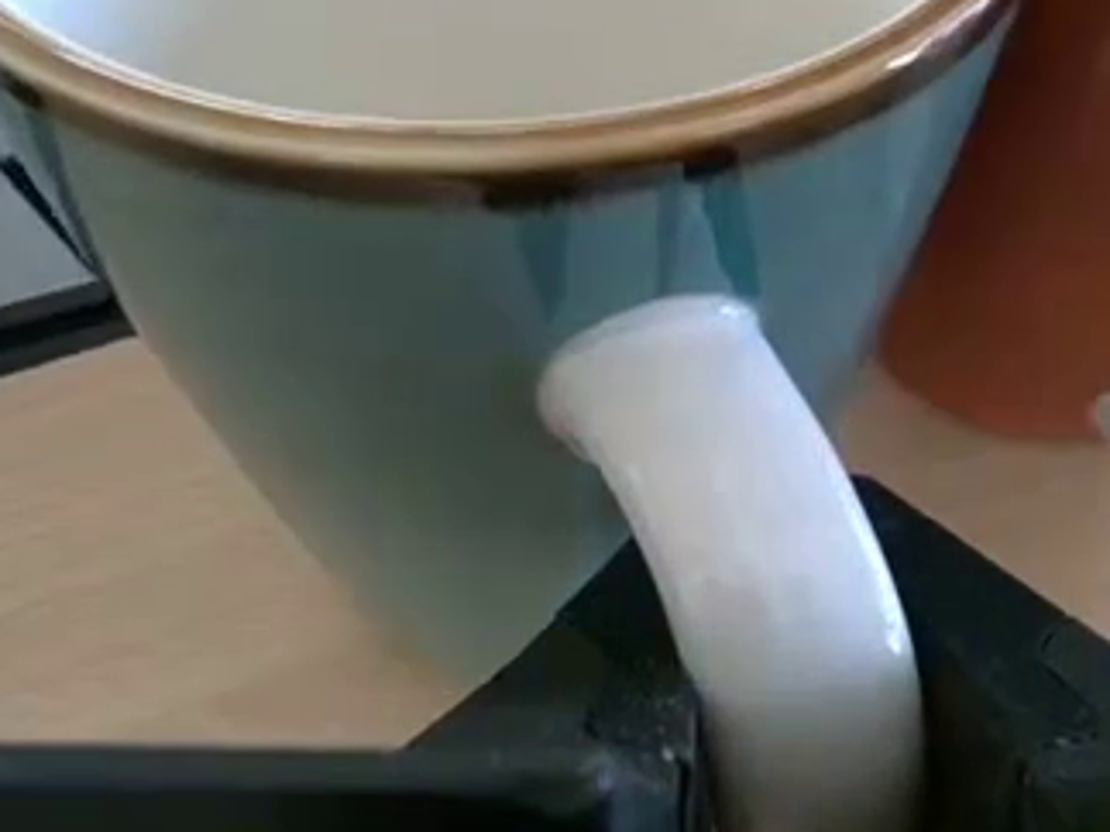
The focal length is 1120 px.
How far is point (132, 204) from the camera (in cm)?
8.0
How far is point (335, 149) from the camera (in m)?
0.072
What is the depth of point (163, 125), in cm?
7.3
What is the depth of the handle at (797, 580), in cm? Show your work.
Actual size ≈ 1.4 cm
Edges: (671, 625), (879, 552)
Size in the image = sqrt((879 - 671)^2 + (625 - 552)^2) = 220 px
Distance from the camera = focal length * actual size / size in the image = 1120 * 1.4 / 220 = 7.1 cm
